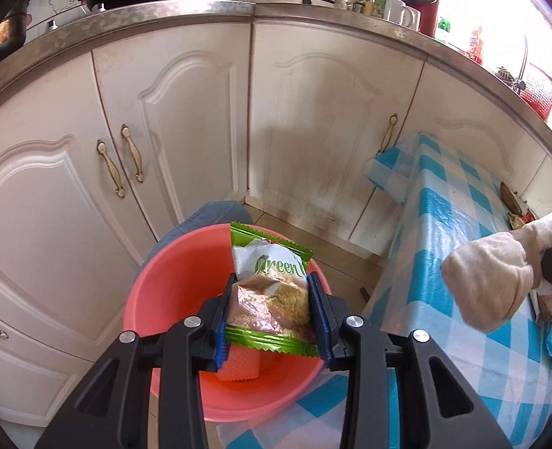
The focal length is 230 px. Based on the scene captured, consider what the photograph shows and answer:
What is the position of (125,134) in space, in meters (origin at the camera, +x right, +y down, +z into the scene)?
(-0.261, -0.155, 0.302)

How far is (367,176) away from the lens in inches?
22.09

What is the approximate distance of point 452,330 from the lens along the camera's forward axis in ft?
0.403

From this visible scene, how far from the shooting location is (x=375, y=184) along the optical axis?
1.775 ft

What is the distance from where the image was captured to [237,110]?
0.567 m

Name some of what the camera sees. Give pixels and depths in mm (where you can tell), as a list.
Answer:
- rolled cloth (497, 276)
- pink bucket (160, 306): 241 mm
- green snack packet (274, 295): 95 mm
- checkered desk (461, 240): 189 mm

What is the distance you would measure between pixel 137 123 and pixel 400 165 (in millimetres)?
558

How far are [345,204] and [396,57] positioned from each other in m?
0.459

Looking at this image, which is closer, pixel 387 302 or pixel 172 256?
pixel 387 302

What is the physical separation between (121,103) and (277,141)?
460 millimetres

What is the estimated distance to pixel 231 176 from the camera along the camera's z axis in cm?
71.9

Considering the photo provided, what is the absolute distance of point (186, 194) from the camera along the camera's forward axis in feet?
1.809

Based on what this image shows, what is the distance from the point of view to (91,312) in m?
0.366

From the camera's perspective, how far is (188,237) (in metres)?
0.246

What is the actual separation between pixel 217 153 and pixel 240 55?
0.280m

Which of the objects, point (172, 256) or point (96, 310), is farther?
point (96, 310)

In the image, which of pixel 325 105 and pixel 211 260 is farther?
pixel 325 105

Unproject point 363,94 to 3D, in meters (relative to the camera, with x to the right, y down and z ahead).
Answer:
(0.200, -0.297, 0.425)
